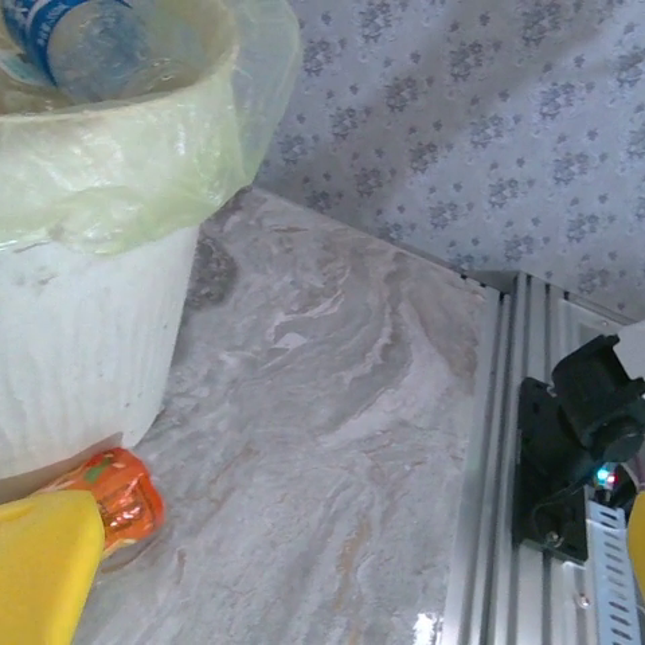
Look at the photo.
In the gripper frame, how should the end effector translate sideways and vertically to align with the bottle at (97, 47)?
Left: 14.3 centimetres / up: 8.4 centimetres.
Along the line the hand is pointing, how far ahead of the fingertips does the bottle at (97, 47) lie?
24.6 centimetres.
